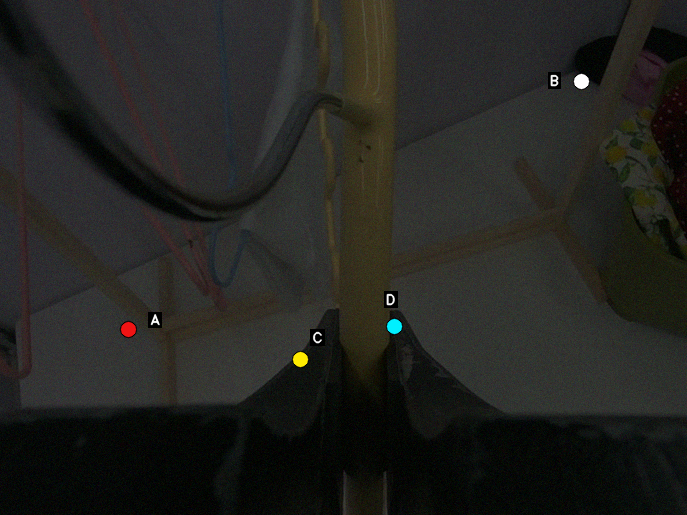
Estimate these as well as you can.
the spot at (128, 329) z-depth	69 centimetres.
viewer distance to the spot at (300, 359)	10 centimetres.
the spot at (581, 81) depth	86 centimetres.
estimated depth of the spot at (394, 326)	12 centimetres.
